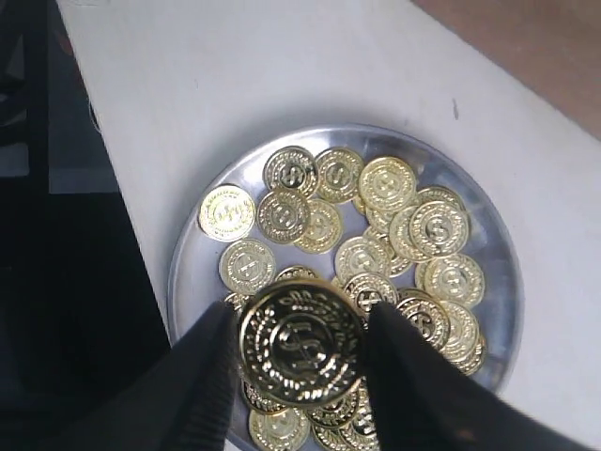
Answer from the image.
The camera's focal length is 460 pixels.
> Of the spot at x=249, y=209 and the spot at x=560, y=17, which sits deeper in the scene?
the spot at x=249, y=209
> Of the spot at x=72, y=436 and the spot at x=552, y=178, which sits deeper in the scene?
the spot at x=552, y=178
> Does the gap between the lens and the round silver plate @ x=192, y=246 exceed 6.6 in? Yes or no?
yes
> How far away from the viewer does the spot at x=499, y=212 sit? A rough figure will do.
11 in
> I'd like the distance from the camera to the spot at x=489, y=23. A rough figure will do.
11 in
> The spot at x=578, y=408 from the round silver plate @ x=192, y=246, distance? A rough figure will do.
9 in
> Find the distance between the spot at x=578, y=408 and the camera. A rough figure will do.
10 in
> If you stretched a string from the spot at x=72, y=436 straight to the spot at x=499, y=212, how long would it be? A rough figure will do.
11 in
